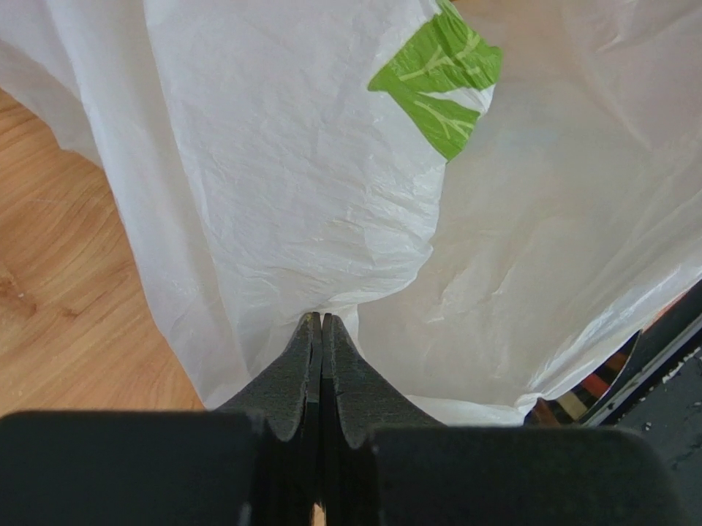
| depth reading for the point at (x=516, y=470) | 3.3 cm |
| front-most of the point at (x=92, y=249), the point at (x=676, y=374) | the point at (x=92, y=249) |
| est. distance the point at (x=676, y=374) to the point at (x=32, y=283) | 44.1 cm |
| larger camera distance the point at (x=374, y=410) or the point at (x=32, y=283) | the point at (x=32, y=283) |
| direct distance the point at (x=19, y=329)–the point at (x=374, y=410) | 25.2 cm |
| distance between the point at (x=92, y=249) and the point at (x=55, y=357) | 6.4 cm |
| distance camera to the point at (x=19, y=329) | 24.9 cm |
